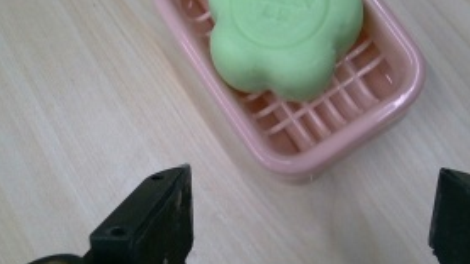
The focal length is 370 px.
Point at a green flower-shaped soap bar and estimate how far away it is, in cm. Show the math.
Position in the image: (285, 5)
Edge pixels: (212, 30), (358, 30)
Span in pixels = 358 - 212 = 146 px
Real span ~ 5.8 cm
Depth = focal length * real span / span in pixels = 370 * 5.8 / 146 = 14.7 cm
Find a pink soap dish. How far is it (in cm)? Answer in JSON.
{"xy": [297, 134], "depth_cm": 17.3}
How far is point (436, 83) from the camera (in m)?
0.186
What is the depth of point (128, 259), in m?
0.064
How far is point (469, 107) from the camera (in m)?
0.183
